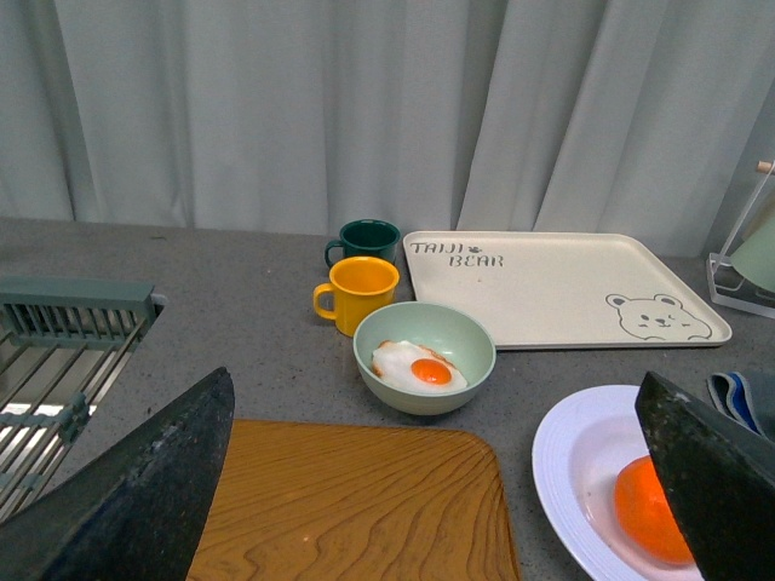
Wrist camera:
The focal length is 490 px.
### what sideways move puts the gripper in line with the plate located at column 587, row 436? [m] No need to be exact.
right: 0.16

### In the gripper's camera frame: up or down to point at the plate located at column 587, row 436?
down

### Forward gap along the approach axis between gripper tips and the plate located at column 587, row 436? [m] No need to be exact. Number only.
0.22

